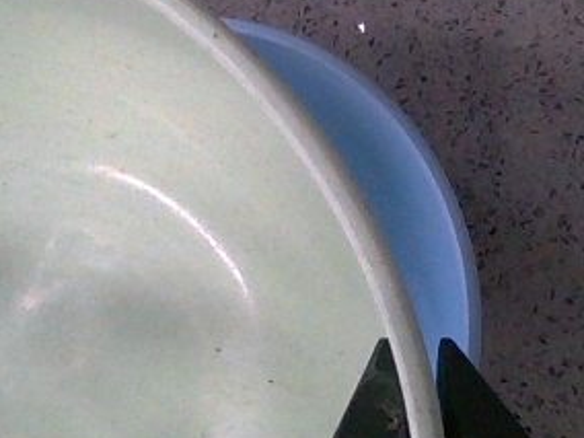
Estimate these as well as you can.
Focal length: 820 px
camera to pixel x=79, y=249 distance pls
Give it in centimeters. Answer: around 14.0 centimeters
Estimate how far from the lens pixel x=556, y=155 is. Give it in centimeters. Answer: around 20.2 centimeters
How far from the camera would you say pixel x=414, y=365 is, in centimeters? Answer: around 8.3 centimeters
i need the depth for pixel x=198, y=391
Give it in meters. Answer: around 0.138 meters
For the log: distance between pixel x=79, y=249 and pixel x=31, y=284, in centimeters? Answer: around 1.1 centimeters
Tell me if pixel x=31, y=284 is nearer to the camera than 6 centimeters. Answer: no
